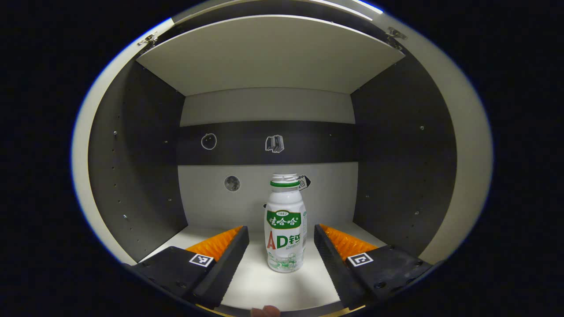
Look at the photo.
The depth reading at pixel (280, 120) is 333 millimeters.
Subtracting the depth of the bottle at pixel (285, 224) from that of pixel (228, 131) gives 158 millimeters.
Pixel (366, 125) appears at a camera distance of 299 millimeters.
